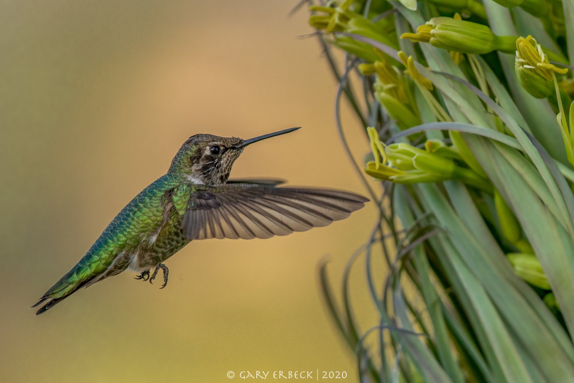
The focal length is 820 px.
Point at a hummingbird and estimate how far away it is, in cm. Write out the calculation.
Position in the image: (199, 214)
Edges: (32, 306), (365, 198)
Apparent size = sqrt((365 - 32)^2 + (306 - 198)^2) = 350 px
True size: about 10.4 cm
Distance = focal length * true size / apparent size = 820 * 10.4 / 350 = 24.4 cm
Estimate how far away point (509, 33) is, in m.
0.197
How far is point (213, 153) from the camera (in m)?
0.245
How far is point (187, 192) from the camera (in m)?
0.246
